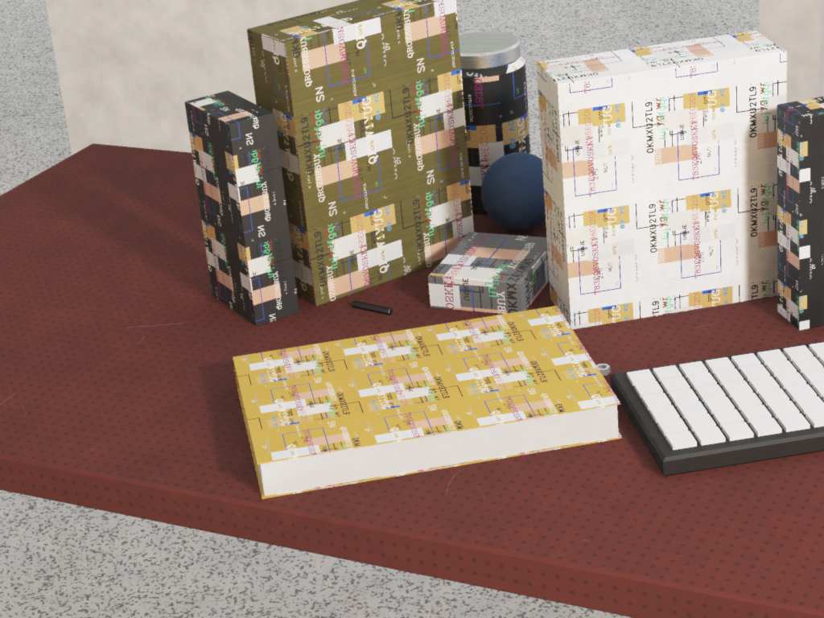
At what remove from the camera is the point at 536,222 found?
155.6 centimetres

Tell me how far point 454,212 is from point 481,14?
10.756 ft

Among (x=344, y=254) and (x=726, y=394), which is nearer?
(x=726, y=394)

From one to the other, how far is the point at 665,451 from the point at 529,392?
11.1 centimetres

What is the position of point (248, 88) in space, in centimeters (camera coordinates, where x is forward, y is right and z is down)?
(303.0, -27.2, -36.5)

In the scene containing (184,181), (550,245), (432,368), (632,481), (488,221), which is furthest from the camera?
(184,181)

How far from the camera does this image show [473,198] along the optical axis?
5.276ft

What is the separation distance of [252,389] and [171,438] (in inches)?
2.61

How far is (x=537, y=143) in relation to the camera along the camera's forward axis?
3.78m

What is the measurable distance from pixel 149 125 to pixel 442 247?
1724mm

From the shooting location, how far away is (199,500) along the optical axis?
120.9 cm

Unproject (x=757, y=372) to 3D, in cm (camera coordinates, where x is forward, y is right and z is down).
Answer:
(126.0, 23.8, 4.4)

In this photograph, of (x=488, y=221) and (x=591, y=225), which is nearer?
(x=591, y=225)

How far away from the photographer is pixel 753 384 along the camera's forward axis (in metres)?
1.24

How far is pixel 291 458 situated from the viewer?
46.69 inches

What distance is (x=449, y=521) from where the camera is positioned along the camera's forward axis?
1147 mm

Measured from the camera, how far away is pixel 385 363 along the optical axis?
1.30 metres
